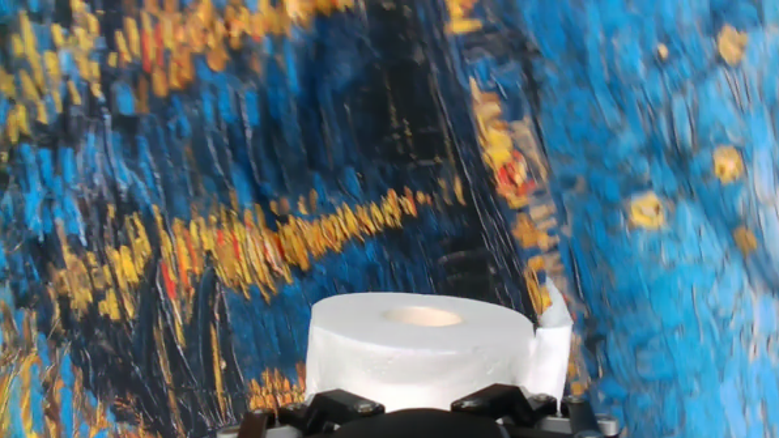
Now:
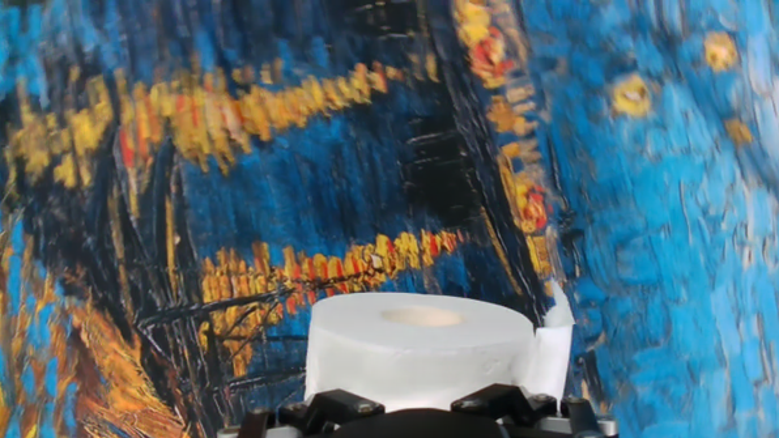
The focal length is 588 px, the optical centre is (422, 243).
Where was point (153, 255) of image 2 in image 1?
[201, 380]
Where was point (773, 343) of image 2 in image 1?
[775, 426]
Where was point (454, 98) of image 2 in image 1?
[481, 219]
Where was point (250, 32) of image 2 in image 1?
[284, 164]
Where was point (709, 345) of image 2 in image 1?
[718, 432]
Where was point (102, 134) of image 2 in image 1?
[143, 268]
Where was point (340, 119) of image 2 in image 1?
[374, 243]
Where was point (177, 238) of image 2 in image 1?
[223, 363]
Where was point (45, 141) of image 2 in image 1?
[87, 278]
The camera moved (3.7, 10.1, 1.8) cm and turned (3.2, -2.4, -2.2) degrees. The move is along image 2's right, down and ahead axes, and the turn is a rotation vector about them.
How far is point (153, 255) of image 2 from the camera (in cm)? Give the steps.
Match in image 1: (201, 380)
Lens distortion: small
Without the rotation = (201, 380) rotated by (-3.2, 2.4, 2.2) degrees = (220, 405)
Shift in y = 405 - 255 = 150 px
Pixels from centre = 405 - 243 = 162 px
Depth = (focal length * move down - pixels from centre * move ahead) / shift = (588 * 10.1 - 162 * 1.8) / 150 = (5938.8 - 291.6) / 150 = 5647.2 / 150 = 37.6 cm
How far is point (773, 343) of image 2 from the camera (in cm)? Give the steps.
Match in image 1: (775, 426)
Lens distortion: small
Without the rotation = (775, 426) rotated by (-3.2, 2.4, 2.2) degrees = (809, 483)
Shift in y = 483 - 343 = 140 px
Pixels from centre = 483 - 243 = 240 px
Depth = (focal length * move down - pixels from centre * move ahead) / shift = (588 * 10.1 - 240 * 1.8) / 140 = (5938.8 - 432) / 140 = 5506.8 / 140 = 39.3 cm
